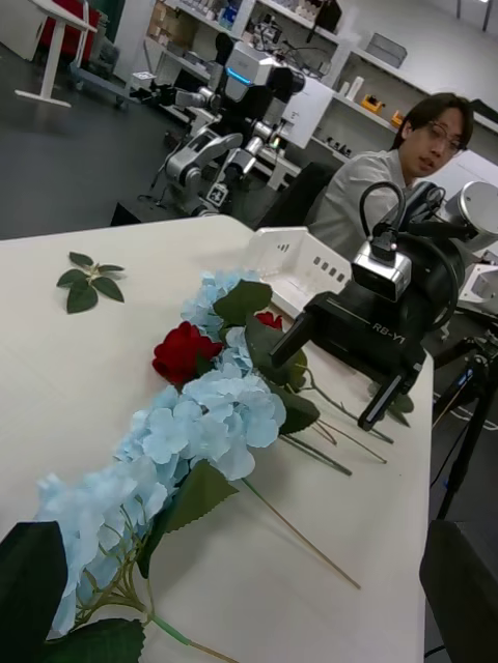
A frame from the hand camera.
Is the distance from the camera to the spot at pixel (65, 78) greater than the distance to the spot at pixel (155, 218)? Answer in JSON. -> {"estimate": true}
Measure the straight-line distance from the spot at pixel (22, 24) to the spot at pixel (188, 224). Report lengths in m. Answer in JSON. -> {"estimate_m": 5.31}
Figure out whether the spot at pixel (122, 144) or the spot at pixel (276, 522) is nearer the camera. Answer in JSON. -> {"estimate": "spot at pixel (276, 522)"}
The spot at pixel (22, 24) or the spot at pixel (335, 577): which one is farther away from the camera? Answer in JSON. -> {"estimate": "spot at pixel (22, 24)"}
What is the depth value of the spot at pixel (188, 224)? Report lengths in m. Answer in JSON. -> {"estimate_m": 1.01}
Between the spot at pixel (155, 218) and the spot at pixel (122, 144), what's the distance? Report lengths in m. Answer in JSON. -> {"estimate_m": 2.11}
